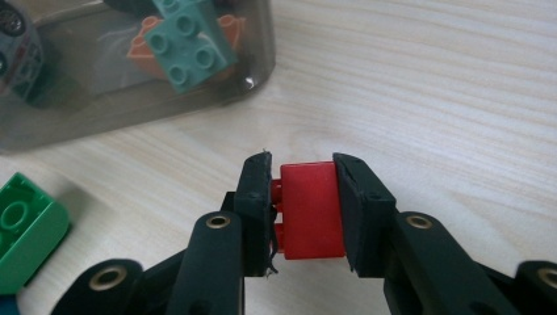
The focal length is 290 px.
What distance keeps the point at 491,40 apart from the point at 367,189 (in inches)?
5.91

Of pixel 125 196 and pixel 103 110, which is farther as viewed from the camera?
pixel 103 110

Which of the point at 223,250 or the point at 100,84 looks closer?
the point at 223,250

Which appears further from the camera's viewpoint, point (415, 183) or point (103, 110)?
point (103, 110)

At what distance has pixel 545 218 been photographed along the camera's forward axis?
4.84 inches

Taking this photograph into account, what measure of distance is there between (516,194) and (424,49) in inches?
3.61

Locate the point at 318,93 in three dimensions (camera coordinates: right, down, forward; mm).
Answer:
(23, -37, 164)

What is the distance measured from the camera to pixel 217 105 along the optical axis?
0.171m

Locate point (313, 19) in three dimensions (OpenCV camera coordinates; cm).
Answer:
(2.3, -9.2, 18.8)

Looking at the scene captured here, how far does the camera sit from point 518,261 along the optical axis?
118mm

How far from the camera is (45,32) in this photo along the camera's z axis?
22.2 centimetres

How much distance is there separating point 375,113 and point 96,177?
162 mm

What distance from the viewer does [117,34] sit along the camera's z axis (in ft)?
0.678

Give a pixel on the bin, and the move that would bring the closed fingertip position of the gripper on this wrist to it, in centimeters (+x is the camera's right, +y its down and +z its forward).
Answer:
(130, 99), offset (-10.3, -4.4, 7.0)

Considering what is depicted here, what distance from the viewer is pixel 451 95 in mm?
152

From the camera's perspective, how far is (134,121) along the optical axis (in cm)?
17.5

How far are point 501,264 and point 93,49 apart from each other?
10.74 inches

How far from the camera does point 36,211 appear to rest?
5.46 inches
